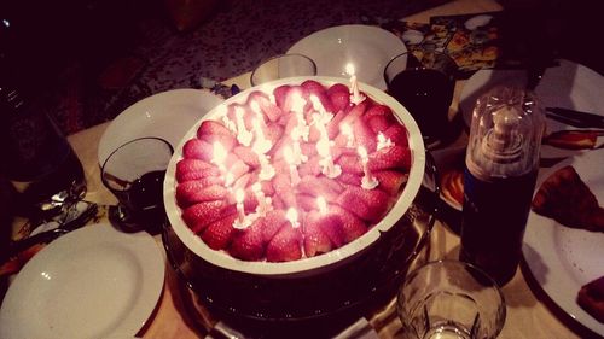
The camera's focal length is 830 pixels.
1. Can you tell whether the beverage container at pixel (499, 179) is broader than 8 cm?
Nope.
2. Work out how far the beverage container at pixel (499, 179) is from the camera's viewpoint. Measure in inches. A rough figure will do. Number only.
26
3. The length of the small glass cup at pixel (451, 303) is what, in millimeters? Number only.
93
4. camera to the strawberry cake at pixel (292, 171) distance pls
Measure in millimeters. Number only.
768
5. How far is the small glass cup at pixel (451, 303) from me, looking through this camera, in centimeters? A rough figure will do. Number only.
72
